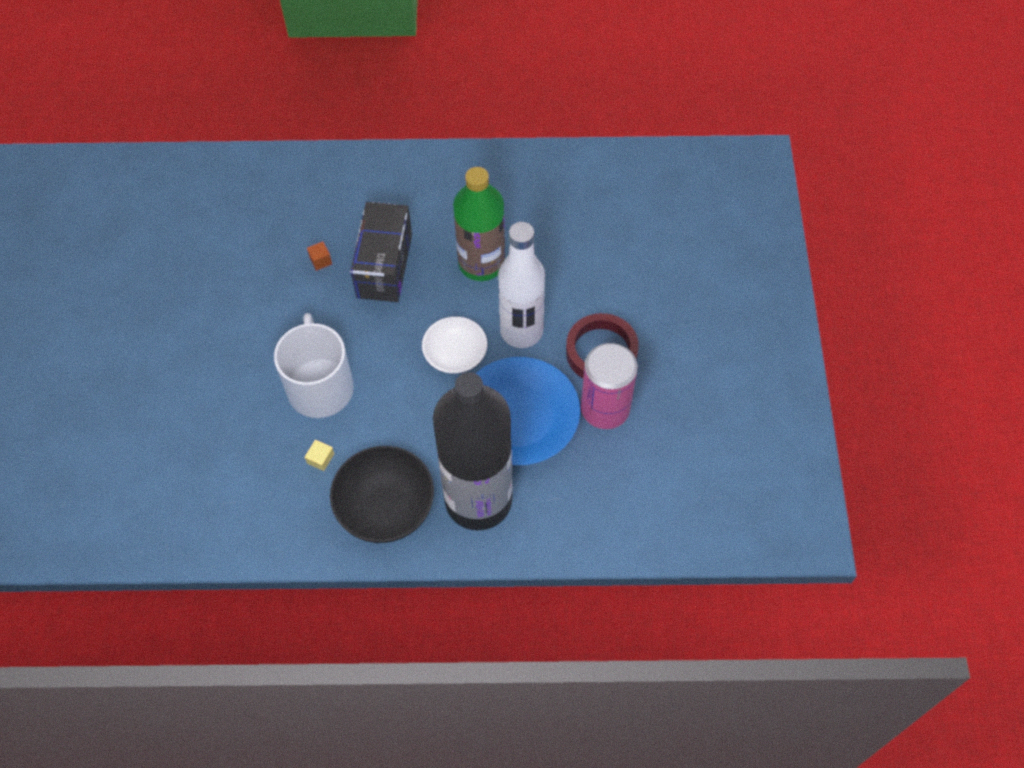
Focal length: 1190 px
How far into the scene is the bottle @ (474, 453), counting from the camera?
Answer:
1.32 meters.
If I'm looking through this camera, how far away is the spot at pixel (1005, 548)?
Answer:
2.28 meters.
Checking: how far is the bowl @ (382, 494) from the spot at pixel (482, 242)?
Answer:
0.37 meters.
What's the distance between the spot at pixel (1005, 548) and the block @ (319, 256)?
Answer:
1.44 meters.
